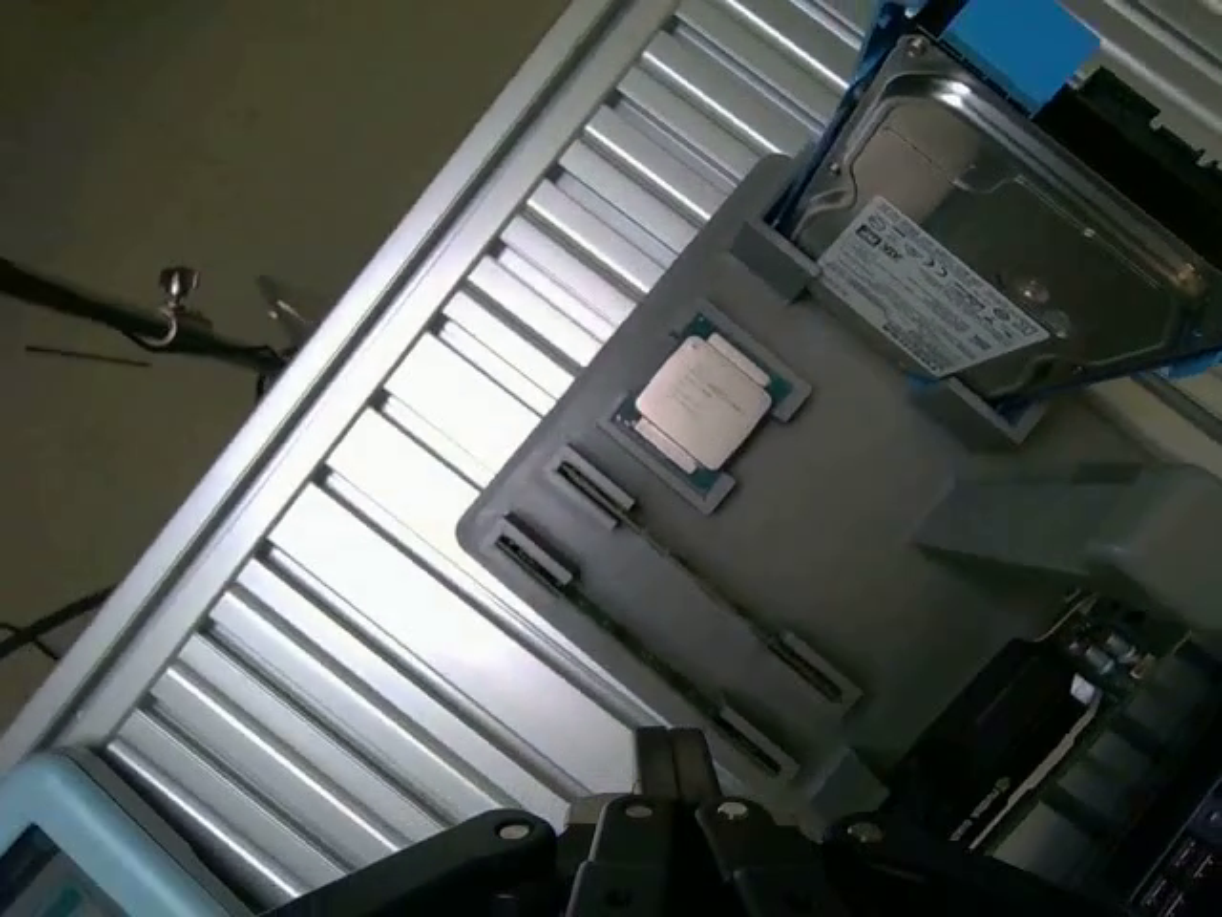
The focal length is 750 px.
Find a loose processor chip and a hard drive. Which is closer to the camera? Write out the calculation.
Loose processor chip: pixel (711, 400), depth: about 28.9 cm
Hard drive: pixel (993, 268), depth: about 19.7 cm
Comparison: 19.7 < 28.9
Answer: hard drive
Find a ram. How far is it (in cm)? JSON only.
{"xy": [692, 579], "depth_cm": 28.9}
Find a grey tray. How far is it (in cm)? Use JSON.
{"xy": [860, 575], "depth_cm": 29.9}
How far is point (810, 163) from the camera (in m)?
0.237
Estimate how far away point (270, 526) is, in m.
0.315
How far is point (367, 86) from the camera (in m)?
1.226
